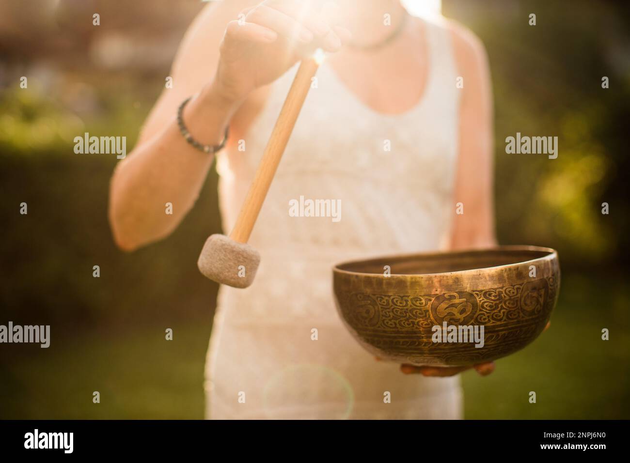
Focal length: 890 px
In this image, the depth of the brass singing bowl located at (448,302) is roughly 83.8 centimeters.
Of the mallet and the white tank top, the one sitting further away is the white tank top.
The distance between the lens and the beaded bracelet is 93.2 centimeters.
The estimated depth of the surface at (281,276) from the camera is 107.9 centimeters.
The z-distance from the camera to the surface at (354,90) is 110.2 centimeters.
From the look of it, the surface at (317,205) is 106.8 centimeters from the camera.
